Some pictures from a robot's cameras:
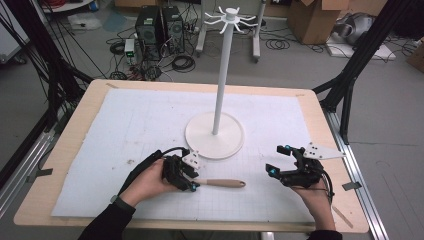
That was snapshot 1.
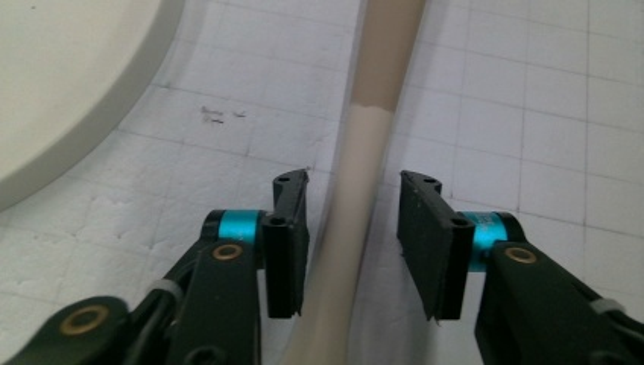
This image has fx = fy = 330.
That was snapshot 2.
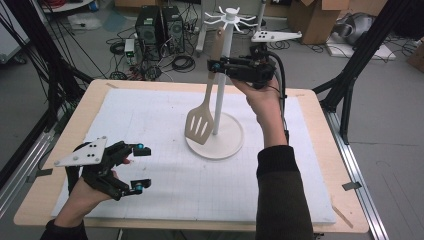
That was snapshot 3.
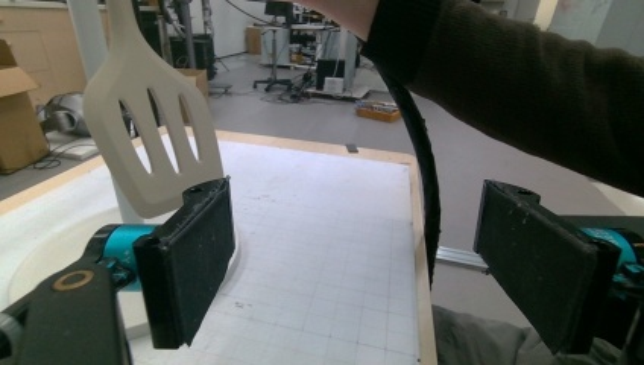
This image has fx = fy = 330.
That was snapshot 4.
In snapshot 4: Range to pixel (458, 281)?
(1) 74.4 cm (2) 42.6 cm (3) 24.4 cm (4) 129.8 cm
4
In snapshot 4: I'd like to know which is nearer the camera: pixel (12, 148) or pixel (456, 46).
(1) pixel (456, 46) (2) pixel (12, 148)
1
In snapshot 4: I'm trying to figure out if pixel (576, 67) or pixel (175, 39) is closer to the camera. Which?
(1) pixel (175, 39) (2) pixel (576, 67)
2
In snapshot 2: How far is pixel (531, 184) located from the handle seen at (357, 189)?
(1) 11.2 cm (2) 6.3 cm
2
